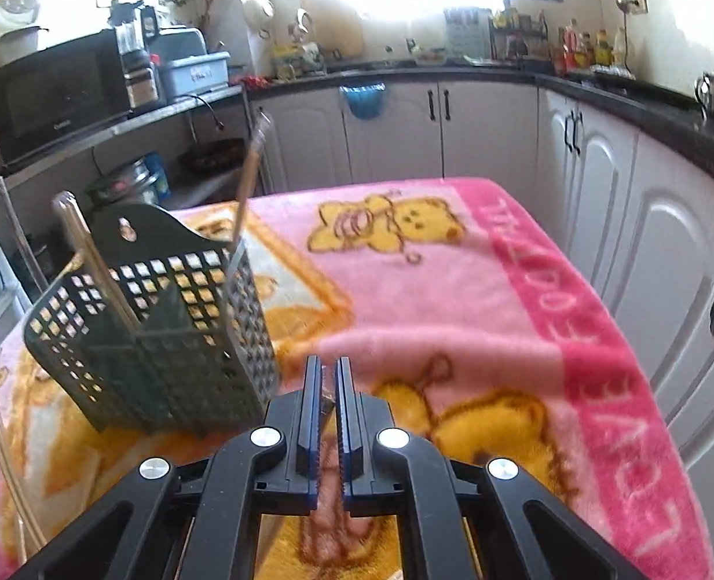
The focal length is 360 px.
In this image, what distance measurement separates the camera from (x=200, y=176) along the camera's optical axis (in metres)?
1.34

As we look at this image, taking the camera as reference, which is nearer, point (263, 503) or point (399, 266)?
point (263, 503)

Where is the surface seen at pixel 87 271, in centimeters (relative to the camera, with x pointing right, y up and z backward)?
(-21.6, 1.3, -22.6)

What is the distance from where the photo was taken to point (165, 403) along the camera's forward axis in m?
0.22

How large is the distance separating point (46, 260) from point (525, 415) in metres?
1.23

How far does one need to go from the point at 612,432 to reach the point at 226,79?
1702 mm

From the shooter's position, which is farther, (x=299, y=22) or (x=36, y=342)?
(x=299, y=22)

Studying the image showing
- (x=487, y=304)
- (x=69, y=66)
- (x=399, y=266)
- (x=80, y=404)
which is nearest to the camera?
(x=80, y=404)

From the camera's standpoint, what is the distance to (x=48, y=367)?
189 mm

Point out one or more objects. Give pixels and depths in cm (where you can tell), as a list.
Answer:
- green utensil basket [169, 345]: 18.1 cm
- chopstick [326, 409]

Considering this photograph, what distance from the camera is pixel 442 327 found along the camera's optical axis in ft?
0.97

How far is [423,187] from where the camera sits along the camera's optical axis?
58.5cm

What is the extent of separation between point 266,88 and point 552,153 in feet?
3.99

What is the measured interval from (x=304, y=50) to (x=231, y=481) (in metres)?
1.90

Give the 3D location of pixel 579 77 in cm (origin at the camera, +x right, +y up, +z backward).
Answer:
(73.2, 66.3, -81.6)

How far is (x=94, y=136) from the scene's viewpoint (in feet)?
2.29

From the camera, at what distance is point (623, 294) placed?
58.5cm

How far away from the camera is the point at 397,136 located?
4.547 feet
